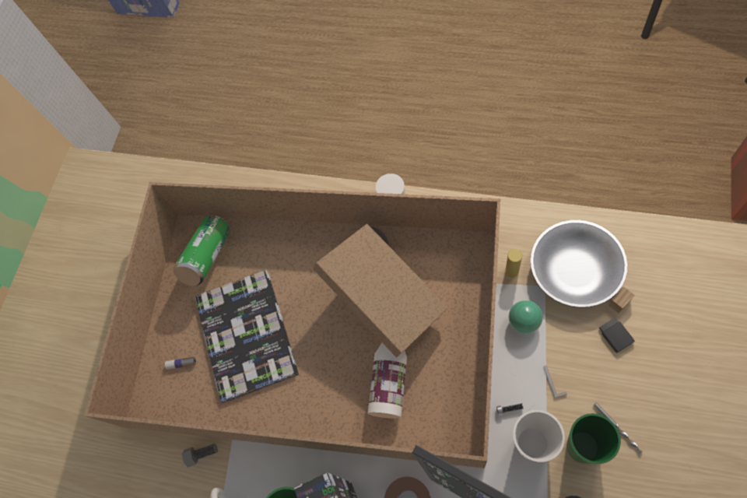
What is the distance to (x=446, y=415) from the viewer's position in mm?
1032

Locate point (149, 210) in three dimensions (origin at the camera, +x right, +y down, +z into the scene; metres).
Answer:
(-0.387, -0.067, 1.133)

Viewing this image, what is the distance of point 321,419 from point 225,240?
0.362 m

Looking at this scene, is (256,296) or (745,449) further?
(256,296)

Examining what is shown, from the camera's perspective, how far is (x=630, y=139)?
7.195ft

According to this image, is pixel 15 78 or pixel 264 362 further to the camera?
pixel 15 78

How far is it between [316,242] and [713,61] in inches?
70.86

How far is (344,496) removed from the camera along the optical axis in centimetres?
88.3

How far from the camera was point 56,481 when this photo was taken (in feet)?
3.525

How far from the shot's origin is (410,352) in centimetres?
107.9

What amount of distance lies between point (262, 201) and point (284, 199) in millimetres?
45

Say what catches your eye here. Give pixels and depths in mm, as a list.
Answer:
- cylinder (513, 262): 1050 mm
- ball (525, 317): 1027 mm

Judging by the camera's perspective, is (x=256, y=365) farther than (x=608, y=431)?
Yes

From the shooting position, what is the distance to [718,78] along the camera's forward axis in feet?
7.352

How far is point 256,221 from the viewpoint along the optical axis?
3.976ft

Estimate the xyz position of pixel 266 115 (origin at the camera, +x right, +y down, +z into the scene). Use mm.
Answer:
(-396, -494, 2421)

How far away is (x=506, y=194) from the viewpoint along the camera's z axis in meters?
2.173

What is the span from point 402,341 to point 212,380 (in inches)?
13.47
